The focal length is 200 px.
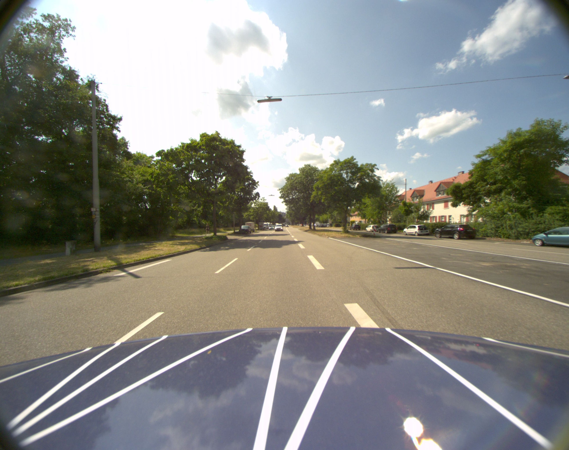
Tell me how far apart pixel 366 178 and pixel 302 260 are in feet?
58.1

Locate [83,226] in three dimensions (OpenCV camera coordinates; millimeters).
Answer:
(-16077, -48, 15862)

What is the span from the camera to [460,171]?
134ft

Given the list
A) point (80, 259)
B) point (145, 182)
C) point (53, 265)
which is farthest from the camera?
point (145, 182)

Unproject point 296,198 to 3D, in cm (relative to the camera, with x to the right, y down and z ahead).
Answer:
(222, -601, 4273)

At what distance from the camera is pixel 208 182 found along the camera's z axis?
1969cm

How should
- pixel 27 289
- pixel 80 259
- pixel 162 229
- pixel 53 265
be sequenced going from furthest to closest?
pixel 162 229 > pixel 80 259 > pixel 53 265 > pixel 27 289

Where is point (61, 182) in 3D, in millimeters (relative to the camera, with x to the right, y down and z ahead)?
(-15465, -3068, 13798)

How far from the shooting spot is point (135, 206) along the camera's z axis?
2216cm

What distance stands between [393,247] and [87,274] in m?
14.9

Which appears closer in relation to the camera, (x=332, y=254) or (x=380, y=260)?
(x=380, y=260)

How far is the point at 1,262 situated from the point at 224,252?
986 cm

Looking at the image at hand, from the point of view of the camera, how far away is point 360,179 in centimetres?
2353

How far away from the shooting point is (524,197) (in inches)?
693

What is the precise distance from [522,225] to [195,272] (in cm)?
2544

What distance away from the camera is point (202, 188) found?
929 inches

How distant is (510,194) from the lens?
20558 millimetres

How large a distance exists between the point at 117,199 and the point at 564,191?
35.7 metres

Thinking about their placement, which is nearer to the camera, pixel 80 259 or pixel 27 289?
pixel 27 289

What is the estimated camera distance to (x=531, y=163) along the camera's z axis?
17.9 meters

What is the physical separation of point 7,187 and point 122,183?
6.29m

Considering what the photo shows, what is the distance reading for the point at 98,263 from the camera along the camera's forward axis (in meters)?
8.68

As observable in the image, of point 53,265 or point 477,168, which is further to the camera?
point 477,168
